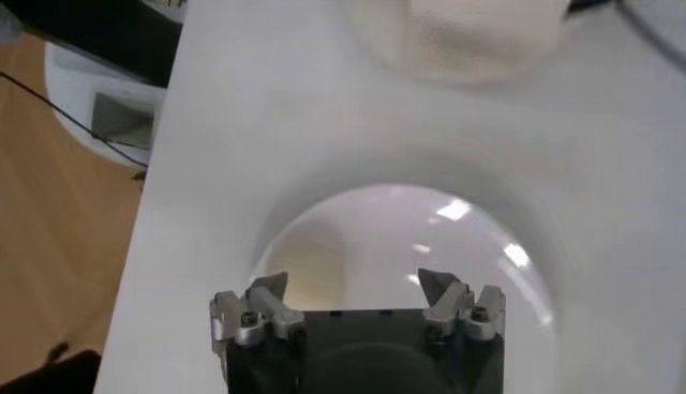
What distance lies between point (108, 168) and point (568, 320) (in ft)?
4.415

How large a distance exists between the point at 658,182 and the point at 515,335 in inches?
8.86

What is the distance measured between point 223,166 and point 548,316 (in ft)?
1.218

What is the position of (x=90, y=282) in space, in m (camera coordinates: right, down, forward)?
(-0.868, 0.268, 1.190)

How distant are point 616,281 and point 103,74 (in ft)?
3.755

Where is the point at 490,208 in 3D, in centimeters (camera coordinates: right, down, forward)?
(15.5, 0.5, 37.7)

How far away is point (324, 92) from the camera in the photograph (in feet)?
1.272

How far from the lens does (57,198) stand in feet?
3.935

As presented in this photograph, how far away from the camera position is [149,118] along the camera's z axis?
3.304 ft

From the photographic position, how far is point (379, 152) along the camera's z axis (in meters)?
0.383

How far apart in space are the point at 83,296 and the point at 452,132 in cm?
135.4

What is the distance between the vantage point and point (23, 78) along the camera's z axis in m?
1.216

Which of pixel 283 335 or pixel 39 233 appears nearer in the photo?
pixel 283 335

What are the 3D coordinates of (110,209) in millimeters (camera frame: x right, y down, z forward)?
(-794, 20, 1186)

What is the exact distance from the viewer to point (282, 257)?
357 mm

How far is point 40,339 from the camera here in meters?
1.197

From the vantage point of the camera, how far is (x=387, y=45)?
0.384m

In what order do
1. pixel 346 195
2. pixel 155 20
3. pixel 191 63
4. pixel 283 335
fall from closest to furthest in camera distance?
pixel 283 335 → pixel 346 195 → pixel 191 63 → pixel 155 20

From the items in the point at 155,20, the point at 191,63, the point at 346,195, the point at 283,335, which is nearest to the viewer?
the point at 283,335

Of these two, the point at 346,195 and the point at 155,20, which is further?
the point at 155,20

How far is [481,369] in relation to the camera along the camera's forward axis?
13.0 centimetres

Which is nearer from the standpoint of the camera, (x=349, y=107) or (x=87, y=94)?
(x=349, y=107)

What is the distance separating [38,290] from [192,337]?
121.7cm
